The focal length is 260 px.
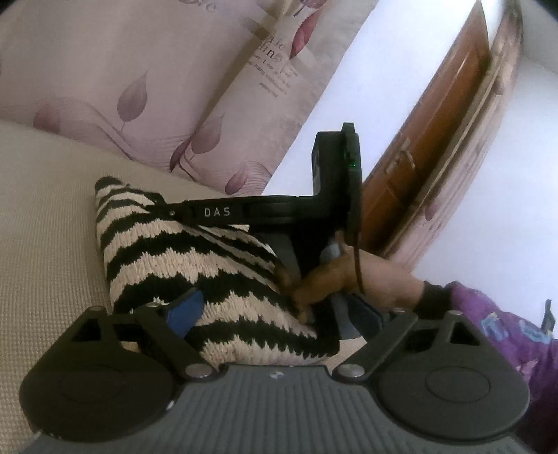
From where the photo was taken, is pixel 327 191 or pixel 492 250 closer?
pixel 327 191

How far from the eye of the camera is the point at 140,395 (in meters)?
0.046

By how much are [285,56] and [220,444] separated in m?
0.525

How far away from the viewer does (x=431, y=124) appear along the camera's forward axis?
97.6cm

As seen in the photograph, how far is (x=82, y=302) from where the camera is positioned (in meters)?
0.133

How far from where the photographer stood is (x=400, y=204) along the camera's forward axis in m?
1.215

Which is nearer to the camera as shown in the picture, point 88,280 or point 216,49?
point 88,280

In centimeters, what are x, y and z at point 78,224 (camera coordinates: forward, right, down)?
(19.0, -18.5, -1.0)

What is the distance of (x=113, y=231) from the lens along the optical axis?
6.61 inches

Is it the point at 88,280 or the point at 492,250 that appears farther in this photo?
the point at 492,250

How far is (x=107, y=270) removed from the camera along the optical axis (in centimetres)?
15.0

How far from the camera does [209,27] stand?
335 mm

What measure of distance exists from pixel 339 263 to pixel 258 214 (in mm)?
72

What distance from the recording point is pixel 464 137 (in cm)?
103.6

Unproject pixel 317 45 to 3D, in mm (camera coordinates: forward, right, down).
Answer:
(446, 85, -406)

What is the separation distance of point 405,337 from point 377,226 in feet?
3.956

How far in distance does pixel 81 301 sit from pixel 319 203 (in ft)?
0.597

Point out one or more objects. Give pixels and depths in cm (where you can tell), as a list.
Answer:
- beige cushion (45, 244)
- leaf-printed backrest (105, 70): 28.3 cm
